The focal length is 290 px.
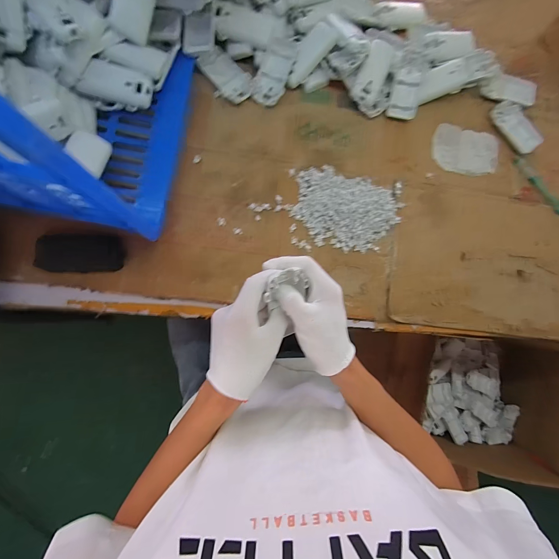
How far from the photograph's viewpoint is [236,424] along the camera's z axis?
328 mm

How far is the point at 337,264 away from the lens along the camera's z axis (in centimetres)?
45.8

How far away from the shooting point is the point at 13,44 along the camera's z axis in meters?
0.34

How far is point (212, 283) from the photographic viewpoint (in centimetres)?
44.2

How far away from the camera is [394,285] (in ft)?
1.49

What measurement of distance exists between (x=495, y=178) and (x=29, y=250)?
72.7 cm

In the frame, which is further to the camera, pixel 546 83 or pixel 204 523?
pixel 546 83

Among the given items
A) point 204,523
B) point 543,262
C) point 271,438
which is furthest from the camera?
point 543,262

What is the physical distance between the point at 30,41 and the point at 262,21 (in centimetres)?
30.2

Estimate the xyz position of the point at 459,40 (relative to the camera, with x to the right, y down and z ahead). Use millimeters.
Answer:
(288, -382, 469)

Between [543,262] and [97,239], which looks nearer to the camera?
[97,239]

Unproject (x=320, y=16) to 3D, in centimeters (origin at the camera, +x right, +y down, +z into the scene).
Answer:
(6.5, -41.2, 46.6)

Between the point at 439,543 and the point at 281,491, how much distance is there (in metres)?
0.12

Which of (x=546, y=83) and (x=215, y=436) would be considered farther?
(x=546, y=83)

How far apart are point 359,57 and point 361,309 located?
0.38 metres

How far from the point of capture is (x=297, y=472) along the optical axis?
25.0 centimetres

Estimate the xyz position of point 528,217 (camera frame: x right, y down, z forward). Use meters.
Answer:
(0.429, -0.105, 0.490)

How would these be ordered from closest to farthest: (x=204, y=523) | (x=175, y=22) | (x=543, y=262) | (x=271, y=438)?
(x=204, y=523) → (x=271, y=438) → (x=175, y=22) → (x=543, y=262)

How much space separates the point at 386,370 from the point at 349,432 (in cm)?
77.5

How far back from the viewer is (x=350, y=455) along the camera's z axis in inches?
10.25

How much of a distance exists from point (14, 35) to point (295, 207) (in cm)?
37.5

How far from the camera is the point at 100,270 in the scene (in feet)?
1.41

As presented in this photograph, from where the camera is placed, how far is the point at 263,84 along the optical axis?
469mm
